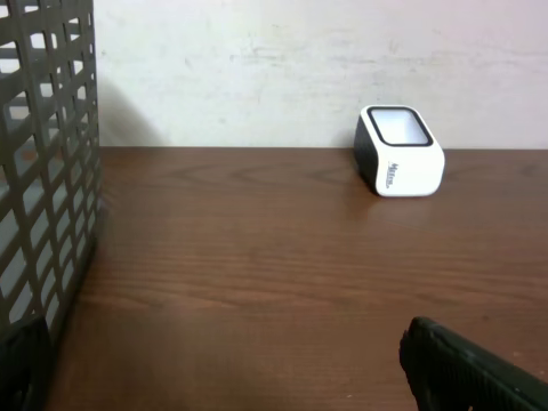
### How wide is the white barcode scanner at (400,151) where the fingers would close on it (cm)? A rough figure will do.
12

### Let me know the depth of the white barcode scanner at (400,151). [cm] A rough figure will do.
46

